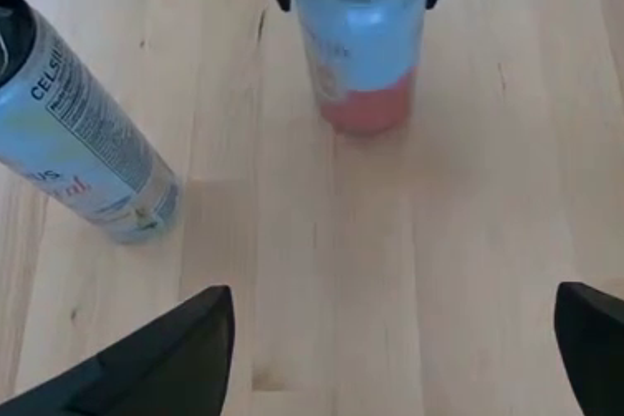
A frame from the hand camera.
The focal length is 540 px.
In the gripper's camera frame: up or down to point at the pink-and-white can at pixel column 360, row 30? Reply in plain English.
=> To point straight at the pink-and-white can at pixel column 360, row 30, the robot's hand shifts in its camera picture up.
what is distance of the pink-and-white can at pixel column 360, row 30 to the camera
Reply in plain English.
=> From the viewpoint of this photo, the pink-and-white can at pixel column 360, row 30 is 25.0 cm away.
